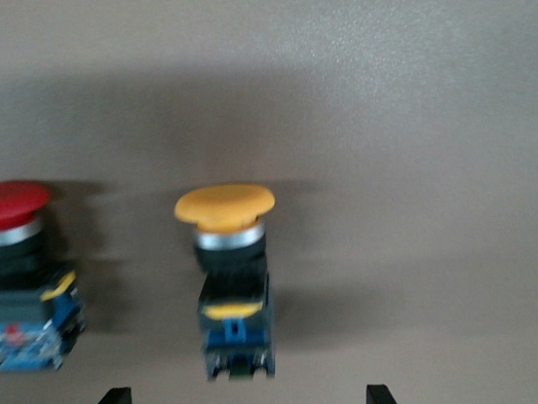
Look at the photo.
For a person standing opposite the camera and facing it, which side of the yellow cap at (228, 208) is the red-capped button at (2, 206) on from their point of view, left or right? Right
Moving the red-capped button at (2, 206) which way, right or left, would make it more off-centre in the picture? Left
